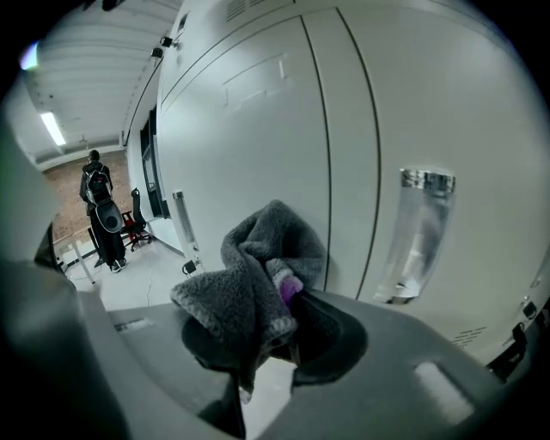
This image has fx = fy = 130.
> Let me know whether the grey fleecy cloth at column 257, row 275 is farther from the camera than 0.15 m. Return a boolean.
False
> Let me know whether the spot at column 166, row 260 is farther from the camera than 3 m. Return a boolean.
False
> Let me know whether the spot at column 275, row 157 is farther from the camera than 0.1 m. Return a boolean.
False
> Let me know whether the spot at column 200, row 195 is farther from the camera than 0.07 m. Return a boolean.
True
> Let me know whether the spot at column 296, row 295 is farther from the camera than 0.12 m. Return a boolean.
False
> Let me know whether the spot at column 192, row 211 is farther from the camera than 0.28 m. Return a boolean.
False
